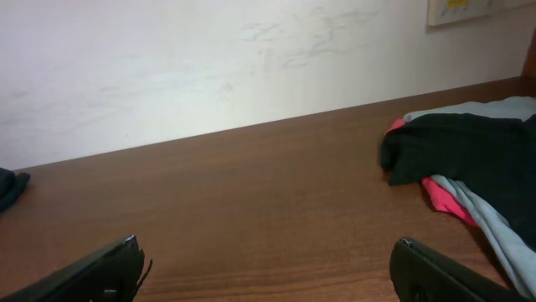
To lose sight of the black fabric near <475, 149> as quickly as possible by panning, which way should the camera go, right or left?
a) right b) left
b)
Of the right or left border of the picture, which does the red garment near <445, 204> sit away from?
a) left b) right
a)
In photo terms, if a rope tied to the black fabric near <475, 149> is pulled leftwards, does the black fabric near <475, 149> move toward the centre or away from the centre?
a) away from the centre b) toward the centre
b)
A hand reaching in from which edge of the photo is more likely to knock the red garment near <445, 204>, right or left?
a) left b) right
b)
